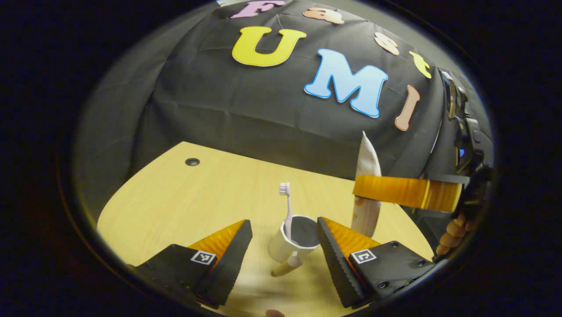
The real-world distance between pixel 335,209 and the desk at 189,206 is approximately 45.0 centimeters.
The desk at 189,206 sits 27.4 centimeters from the camera.
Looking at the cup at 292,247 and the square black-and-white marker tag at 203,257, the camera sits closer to the square black-and-white marker tag.
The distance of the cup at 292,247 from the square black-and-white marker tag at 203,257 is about 16.6 centimeters.
